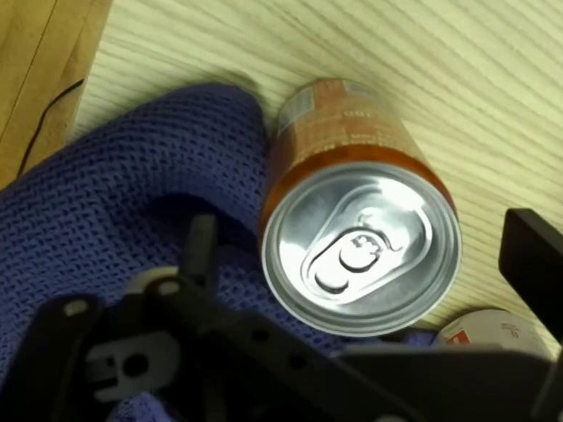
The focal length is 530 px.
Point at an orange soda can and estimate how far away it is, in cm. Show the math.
Pixel: (357, 208)
Edge pixels: (265, 195), (458, 224)
Size in the image = sqrt((458 - 265)^2 + (224 - 195)^2) = 195 px
Real size: about 5.2 cm
Distance = focal length * real size / size in the image = 530 * 5.2 / 195 = 14.1 cm
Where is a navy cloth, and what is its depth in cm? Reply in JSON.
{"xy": [126, 187], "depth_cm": 21.1}
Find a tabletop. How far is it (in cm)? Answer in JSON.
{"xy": [198, 14], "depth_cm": 22.2}
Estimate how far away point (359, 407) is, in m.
0.074
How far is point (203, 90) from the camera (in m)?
0.222
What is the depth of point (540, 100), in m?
0.226
